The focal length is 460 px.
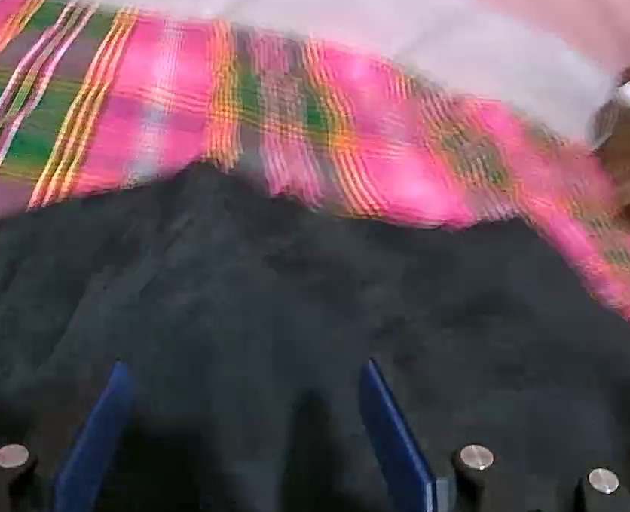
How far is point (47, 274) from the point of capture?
0.169m

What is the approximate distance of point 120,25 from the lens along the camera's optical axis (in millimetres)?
513

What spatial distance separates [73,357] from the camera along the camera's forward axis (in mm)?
150

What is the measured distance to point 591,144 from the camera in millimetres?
900

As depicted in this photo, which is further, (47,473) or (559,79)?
(559,79)

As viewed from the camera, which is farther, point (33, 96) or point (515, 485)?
point (33, 96)

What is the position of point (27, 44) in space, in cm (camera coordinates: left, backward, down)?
(31.5, -40.7, -24.1)

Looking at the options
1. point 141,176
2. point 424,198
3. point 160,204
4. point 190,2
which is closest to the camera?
point 160,204

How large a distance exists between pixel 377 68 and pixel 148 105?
1.334 ft

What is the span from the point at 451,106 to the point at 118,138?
0.550m

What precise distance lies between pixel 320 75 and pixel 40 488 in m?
0.606

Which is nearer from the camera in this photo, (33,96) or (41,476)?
(41,476)

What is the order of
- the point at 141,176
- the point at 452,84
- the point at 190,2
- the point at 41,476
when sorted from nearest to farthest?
the point at 41,476
the point at 141,176
the point at 190,2
the point at 452,84

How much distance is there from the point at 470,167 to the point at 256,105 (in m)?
0.293

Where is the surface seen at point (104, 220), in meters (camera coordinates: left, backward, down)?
(0.096, -0.195, -0.016)

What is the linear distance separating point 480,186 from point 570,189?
0.845 feet

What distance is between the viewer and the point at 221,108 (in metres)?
0.450

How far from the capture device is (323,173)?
44.1 centimetres

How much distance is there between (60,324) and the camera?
15.7 centimetres

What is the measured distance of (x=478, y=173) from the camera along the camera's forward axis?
57.9 cm

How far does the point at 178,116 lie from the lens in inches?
16.29

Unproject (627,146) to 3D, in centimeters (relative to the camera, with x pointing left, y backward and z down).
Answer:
(-62.5, -74.3, -20.2)

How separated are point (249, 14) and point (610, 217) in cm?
68.3
